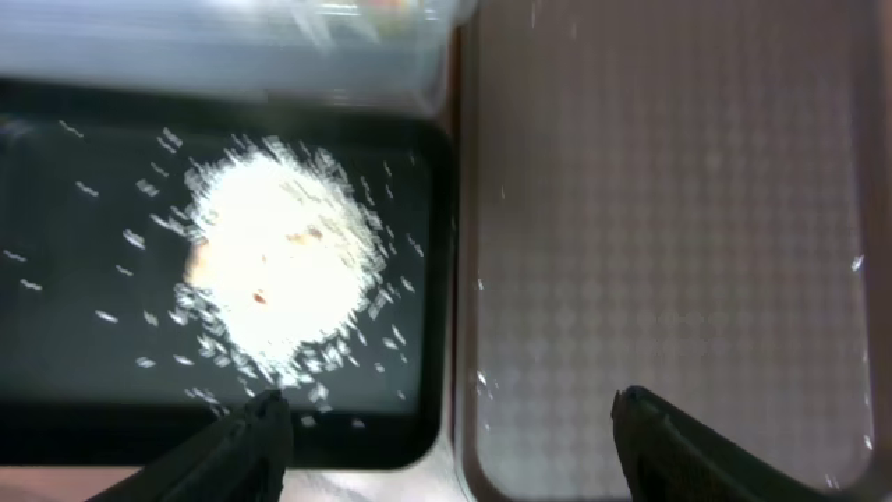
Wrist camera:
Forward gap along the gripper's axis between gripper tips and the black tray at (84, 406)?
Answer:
Moving straight along its axis, the tool tip reaches the level of the black tray at (84, 406) after 0.113 m.
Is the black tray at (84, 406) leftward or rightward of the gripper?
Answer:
To grasp the black tray at (84, 406), the jaws have to slide left.
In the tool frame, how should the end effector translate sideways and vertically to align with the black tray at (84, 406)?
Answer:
To line the gripper up with the black tray at (84, 406) in its own frame, it should move 0.202 m left and 0.114 m down.
